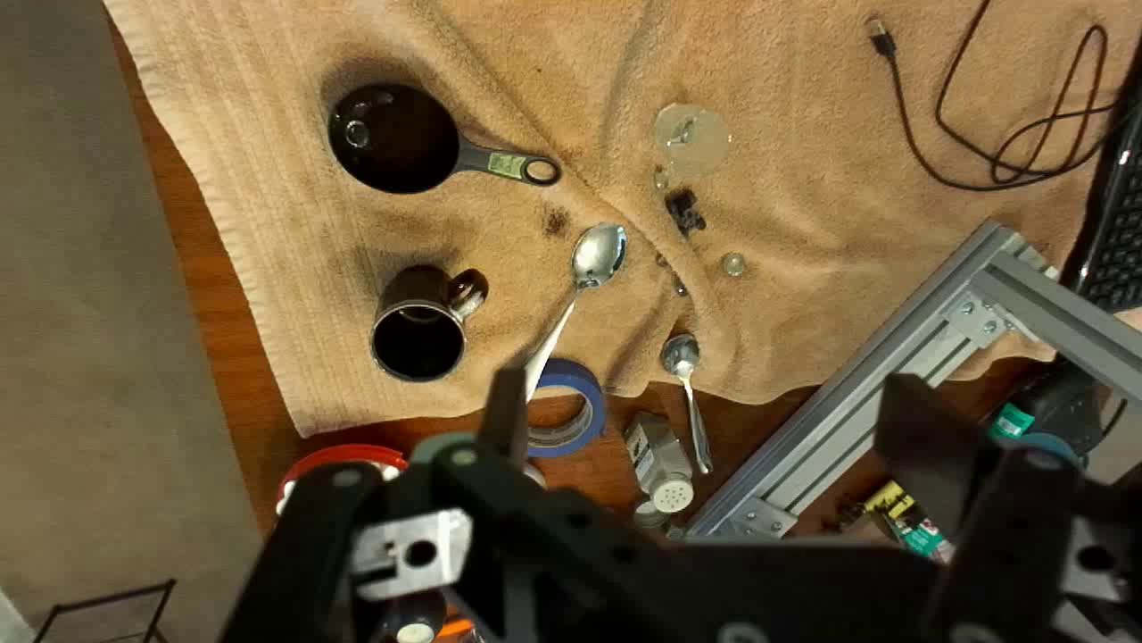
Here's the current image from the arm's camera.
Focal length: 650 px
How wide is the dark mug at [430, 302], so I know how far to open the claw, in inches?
Best guess: 2.7 in.

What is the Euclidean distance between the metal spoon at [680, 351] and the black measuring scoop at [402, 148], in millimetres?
Estimated: 311 mm.

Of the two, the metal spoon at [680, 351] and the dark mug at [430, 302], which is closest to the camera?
The dark mug is nearer.

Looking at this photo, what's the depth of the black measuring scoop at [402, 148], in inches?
20.0 in, roughly.

